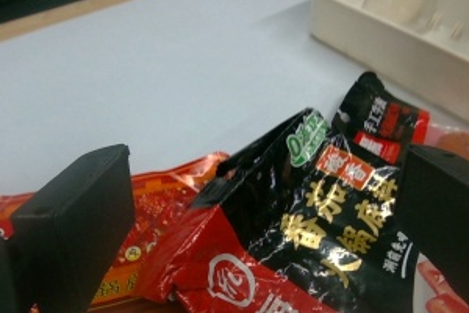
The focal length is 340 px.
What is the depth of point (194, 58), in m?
0.323
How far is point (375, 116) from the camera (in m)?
0.267
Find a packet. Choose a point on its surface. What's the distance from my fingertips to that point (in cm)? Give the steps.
Where the fingertips would meet: pixel (258, 164), depth ≈ 10.8 cm
Packet: pixel (283, 259), depth ≈ 16.8 cm
Ahead = object depth - fingertip depth = 16.8 - 10.8 = 6.0 cm
Right of the fingertips ≈ 1.5 cm
Down from the fingertips ≈ 4.4 cm
Straight-line distance = √(ahead² + right² + down²) = √(6.0² + 1.5² + 4.4²) = 7.6 cm
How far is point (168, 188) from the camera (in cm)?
21.4
